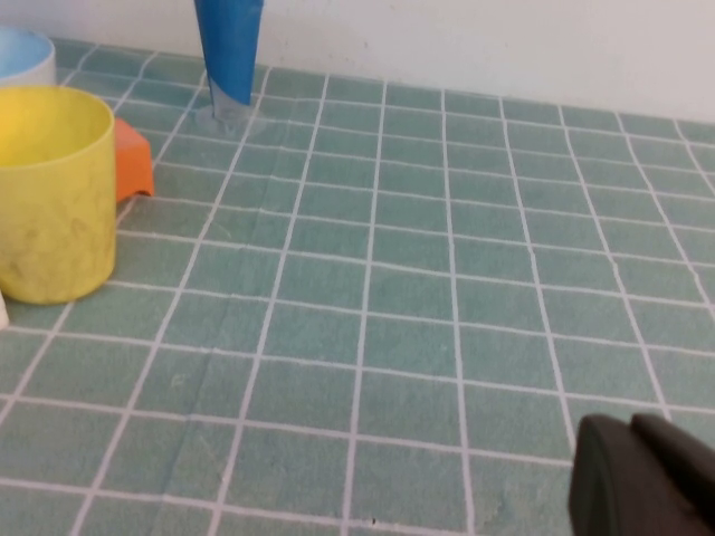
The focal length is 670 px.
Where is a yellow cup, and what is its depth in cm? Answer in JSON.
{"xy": [51, 190], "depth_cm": 29.4}
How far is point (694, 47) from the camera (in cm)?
53.4
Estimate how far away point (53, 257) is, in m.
0.318
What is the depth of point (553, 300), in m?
0.383
